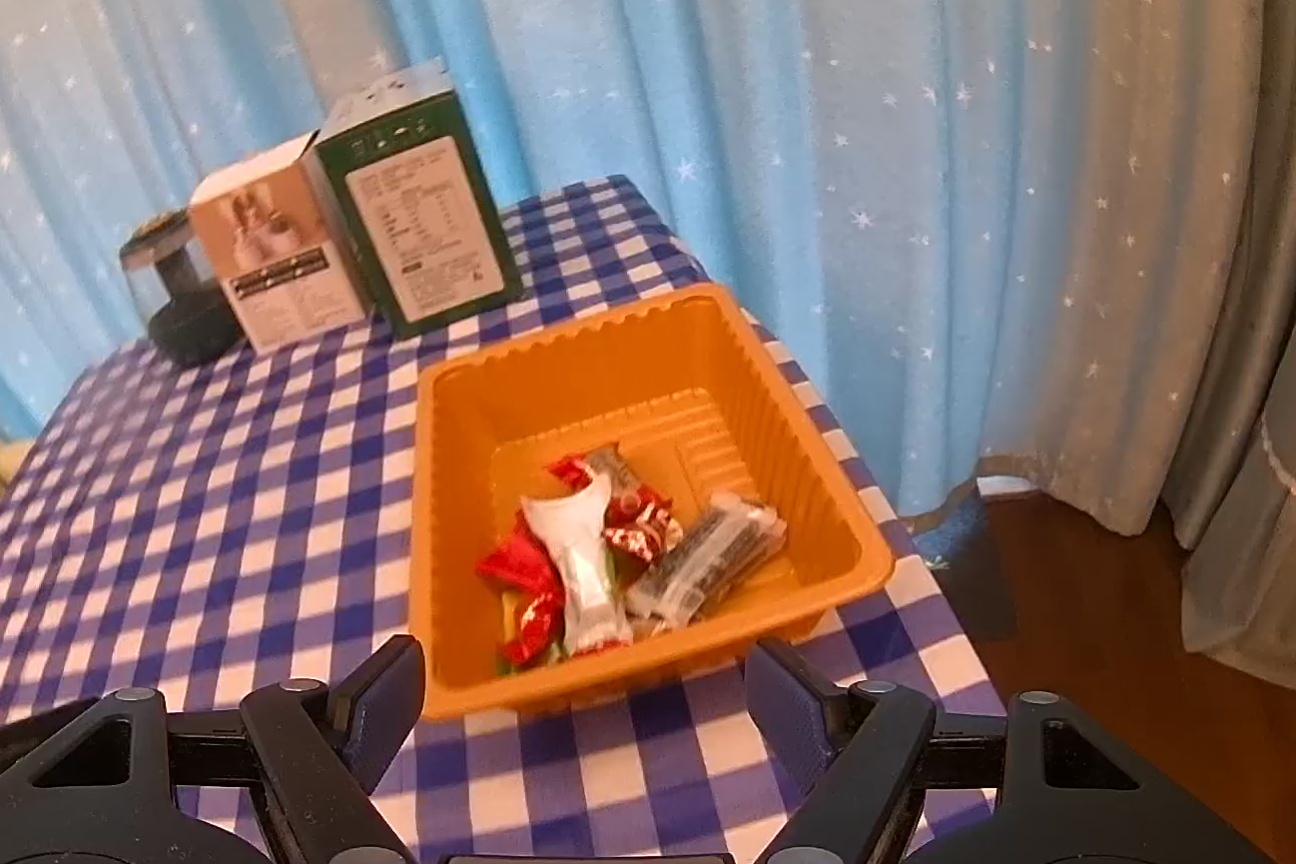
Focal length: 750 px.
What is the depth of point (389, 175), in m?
0.568
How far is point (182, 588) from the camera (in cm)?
49.6
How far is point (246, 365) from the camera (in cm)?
73.0
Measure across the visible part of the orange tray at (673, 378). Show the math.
Actual size ≈ 21.6 cm
Edges: (410, 561), (824, 440)
Size in pixels = √((824 - 410)² + (561 - 440)²) = 431 px
